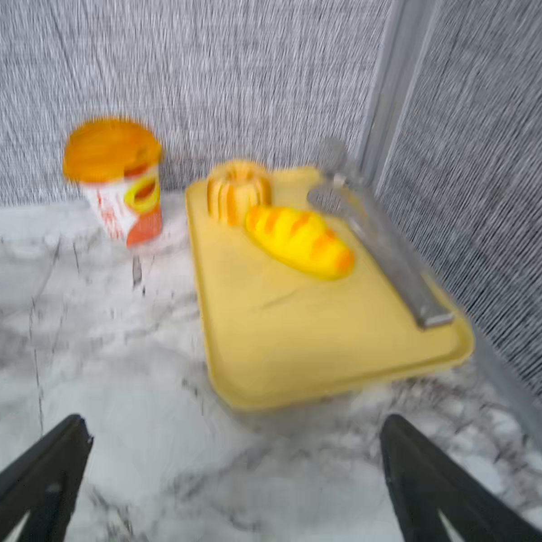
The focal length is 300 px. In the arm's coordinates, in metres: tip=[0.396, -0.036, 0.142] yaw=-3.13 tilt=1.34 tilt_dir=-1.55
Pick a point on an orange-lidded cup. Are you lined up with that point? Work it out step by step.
Orange-lidded cup: at (118, 181)
Spot straight below the gripper: (244, 536)
Error right in the image ≈ -0.117 m
Error up in the image ≈ 0.229 m
Image right, in the arm's axes = (cos(yaw), sin(yaw)) = (cos(-3.13), sin(-3.13)) = (-1.000, -0.012)
Image up, in the arm's axes = (-sin(yaw), cos(yaw)) = (0.012, -1.000)
Move = error right × image right + error up × image up = -0.117 × (-1.000, -0.012) + 0.229 × (0.012, -1.000) = (0.120, -0.228) m
New position = tip + move = (0.396, -0.036) + (0.120, -0.228) = (0.516, -0.264) m
Distance to move = √(0.120² + (-0.228)²) = 0.258 m
Lined up (within 0.02 m)? 0.258 ≥ 0.02, so no
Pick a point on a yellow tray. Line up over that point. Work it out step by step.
Yellow tray: at (306, 348)
Spot straight below the gripper: (244, 536)
Error right in the image ≈ 0.053 m
Error up in the image ≈ 0.115 m
Image right, in the arm's axes = (cos(yaw), sin(yaw)) = (cos(-3.13), sin(-3.13)) = (-1.000, -0.012)
Image up, in the arm's axes = (-sin(yaw), cos(yaw)) = (0.012, -1.000)
Move = error right × image right + error up × image up = 0.053 × (-1.000, -0.012) + 0.115 × (0.012, -1.000) = (-0.052, -0.116) m
New position = tip + move = (0.396, -0.036) + (-0.052, -0.116) = (0.344, -0.152) m
Distance to move = √((-0.052)² + (-0.116)²) = 0.127 m
Lined up already (within 0.02 m)? 0.127 ≥ 0.02, so no
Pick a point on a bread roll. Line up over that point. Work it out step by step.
Bread roll: at (299, 241)
Spot straight below the gripper: (244, 536)
Error right in the image ≈ 0.058 m
Error up in the image ≈ 0.212 m
Image right, in the arm's axes = (cos(yaw), sin(yaw)) = (cos(-3.13), sin(-3.13)) = (-1.000, -0.012)
Image up, in the arm's axes = (-sin(yaw), cos(yaw)) = (0.012, -1.000)
Move = error right × image right + error up × image up = 0.058 × (-1.000, -0.012) + 0.212 × (0.012, -1.000) = (-0.055, -0.213) m
New position = tip + move = (0.396, -0.036) + (-0.055, -0.213) = (0.341, -0.249) m
Distance to move = √((-0.055)² + (-0.213)²) = 0.220 m
Lined up already (within 0.02 m)? 0.220 ≥ 0.02, so no
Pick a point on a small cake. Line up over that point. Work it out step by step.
Small cake: at (239, 191)
Spot straight below the gripper: (244, 536)
Error right in the image ≈ -0.003 m
Error up in the image ≈ 0.281 m
Image right, in the arm's axes = (cos(yaw), sin(yaw)) = (cos(-3.13), sin(-3.13)) = (-1.000, -0.012)
Image up, in the arm's axes = (-sin(yaw), cos(yaw)) = (0.012, -1.000)
Move = error right × image right + error up × image up = -0.003 × (-1.000, -0.012) + 0.281 × (0.012, -1.000) = (0.006, -0.281) m
New position = tip + move = (0.396, -0.036) + (0.006, -0.281) = (0.402, -0.317) m
Distance to move = √(0.006² + (-0.281)²) = 0.281 m
Lined up already (within 0.02 m)? 0.281 ≥ 0.02, so no
